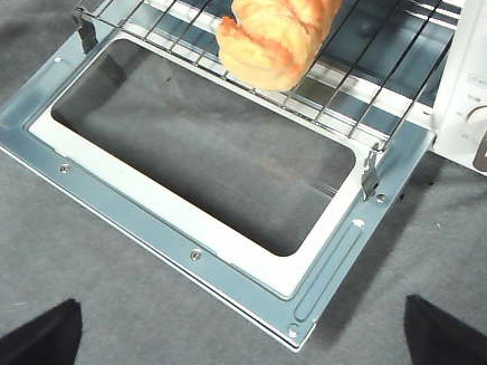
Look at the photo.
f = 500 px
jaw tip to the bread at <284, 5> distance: 8.4 inches.
